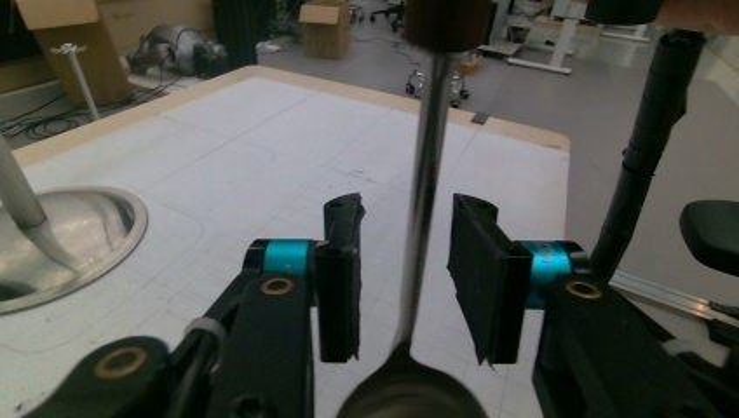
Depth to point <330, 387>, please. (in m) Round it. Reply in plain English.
In camera coordinates, point <330, 387> has a depth of 0.2m.
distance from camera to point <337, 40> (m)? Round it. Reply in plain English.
The z-distance from the camera to point <337, 40> is 2.8m.
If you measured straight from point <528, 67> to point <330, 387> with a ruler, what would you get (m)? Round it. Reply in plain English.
The Euclidean distance from point <528, 67> to point <330, 387> measures 3.3m.
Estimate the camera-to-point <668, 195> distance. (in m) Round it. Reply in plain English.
The range from the camera to point <668, 195> is 1.7m.
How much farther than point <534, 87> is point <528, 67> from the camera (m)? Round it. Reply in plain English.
Seen from the camera, point <528, 67> lies further off than point <534, 87> by about 0.4m.
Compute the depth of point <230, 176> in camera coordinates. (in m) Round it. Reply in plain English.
Point <230, 176> sits 0.4m from the camera.
